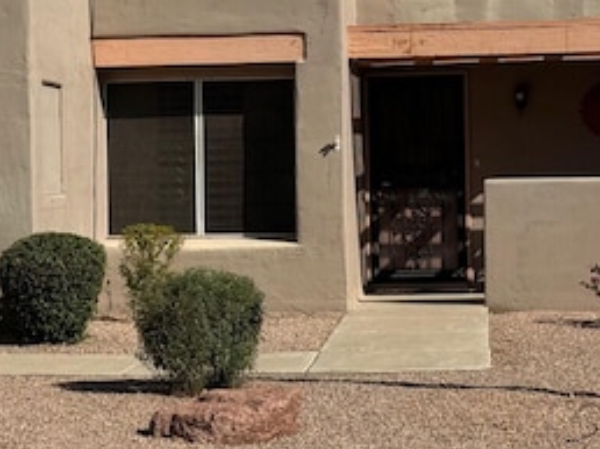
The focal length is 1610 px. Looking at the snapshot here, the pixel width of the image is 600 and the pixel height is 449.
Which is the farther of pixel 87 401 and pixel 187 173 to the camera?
pixel 187 173

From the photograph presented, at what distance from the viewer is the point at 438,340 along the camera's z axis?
14662 millimetres

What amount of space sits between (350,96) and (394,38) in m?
0.81

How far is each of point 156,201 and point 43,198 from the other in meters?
2.12

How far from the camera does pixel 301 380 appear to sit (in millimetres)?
12585

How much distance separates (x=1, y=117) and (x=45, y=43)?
1.00 m

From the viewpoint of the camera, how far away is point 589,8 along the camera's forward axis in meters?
18.7

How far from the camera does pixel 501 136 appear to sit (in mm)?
19269

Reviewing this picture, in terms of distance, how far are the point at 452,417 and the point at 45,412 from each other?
2807 millimetres

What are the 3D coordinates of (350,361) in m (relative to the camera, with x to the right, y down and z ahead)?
(0.41, 1.15, 13.60)

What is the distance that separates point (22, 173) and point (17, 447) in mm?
5538

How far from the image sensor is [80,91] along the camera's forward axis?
17.1 m

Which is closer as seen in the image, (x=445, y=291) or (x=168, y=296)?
(x=168, y=296)

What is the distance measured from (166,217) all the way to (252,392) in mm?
6746

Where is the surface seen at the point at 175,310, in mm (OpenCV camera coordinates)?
(-871, 602, 11251)

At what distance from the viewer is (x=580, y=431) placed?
10597mm

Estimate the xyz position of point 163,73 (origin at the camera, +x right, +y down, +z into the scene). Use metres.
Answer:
(-1.49, -1.66, 17.57)

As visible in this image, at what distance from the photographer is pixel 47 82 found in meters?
15.9

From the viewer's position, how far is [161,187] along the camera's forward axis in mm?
17603

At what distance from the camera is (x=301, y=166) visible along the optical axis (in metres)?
17.0

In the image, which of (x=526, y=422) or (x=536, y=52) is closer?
(x=526, y=422)
